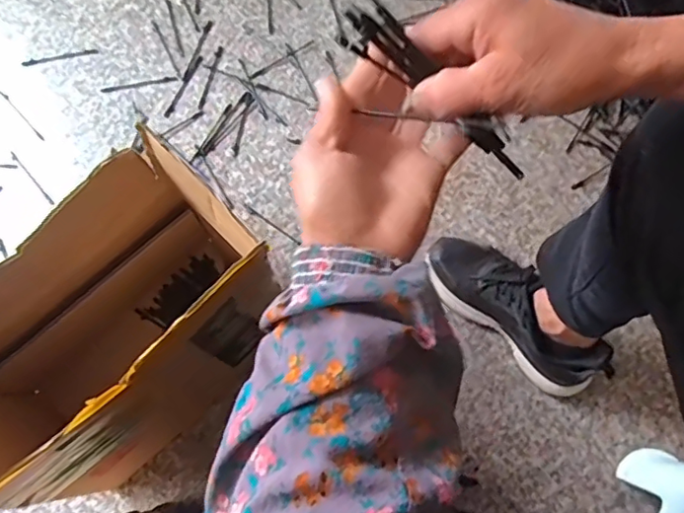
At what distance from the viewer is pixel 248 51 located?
0.89 meters

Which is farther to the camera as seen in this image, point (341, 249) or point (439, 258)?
point (439, 258)

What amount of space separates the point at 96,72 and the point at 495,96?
0.78 meters

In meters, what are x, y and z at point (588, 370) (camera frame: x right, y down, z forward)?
(0.279, 0.129, 0.641)

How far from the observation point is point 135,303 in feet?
2.45

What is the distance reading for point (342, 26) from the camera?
900 mm

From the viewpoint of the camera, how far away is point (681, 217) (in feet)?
1.15

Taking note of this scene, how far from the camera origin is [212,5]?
92.0cm

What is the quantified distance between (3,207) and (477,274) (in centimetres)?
67.0

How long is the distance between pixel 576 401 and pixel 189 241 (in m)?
0.55

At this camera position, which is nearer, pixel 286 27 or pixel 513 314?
pixel 513 314

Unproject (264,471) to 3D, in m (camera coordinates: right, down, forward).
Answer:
(-0.036, 0.098, 0.259)

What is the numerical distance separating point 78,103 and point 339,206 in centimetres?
73.5

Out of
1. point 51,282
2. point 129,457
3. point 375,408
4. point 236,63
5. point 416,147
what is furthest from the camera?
point 236,63

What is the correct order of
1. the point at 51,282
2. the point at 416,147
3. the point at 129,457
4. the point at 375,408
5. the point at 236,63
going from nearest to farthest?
the point at 375,408 < the point at 416,147 < the point at 51,282 < the point at 129,457 < the point at 236,63

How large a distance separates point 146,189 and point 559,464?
574mm

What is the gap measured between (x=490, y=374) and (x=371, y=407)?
0.50m

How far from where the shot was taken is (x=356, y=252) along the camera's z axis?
0.28 meters

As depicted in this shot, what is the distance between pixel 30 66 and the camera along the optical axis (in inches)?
34.99

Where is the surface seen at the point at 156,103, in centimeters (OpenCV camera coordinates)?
(-28.3, -23.4, 86.3)

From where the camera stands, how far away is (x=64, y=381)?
0.71 m

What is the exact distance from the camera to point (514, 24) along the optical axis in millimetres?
277

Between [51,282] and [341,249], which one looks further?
[51,282]
